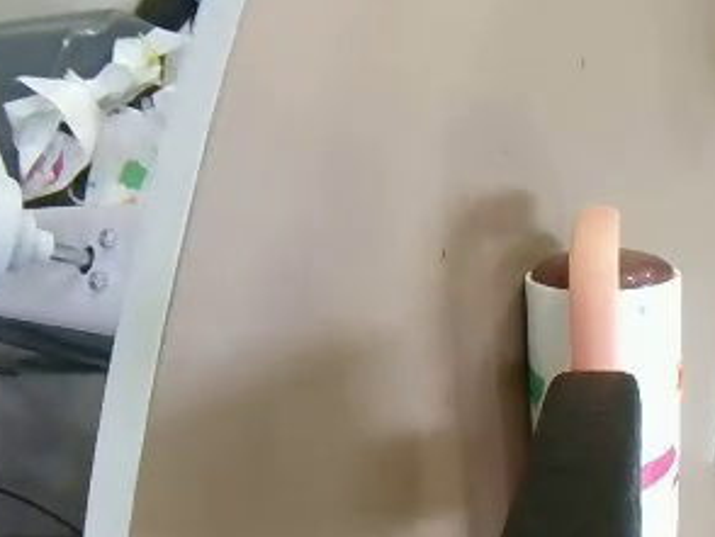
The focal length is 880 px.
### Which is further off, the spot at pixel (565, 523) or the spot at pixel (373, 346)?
spot at pixel (373, 346)

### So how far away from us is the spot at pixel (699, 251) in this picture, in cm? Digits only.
37

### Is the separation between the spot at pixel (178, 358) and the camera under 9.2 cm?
Nope

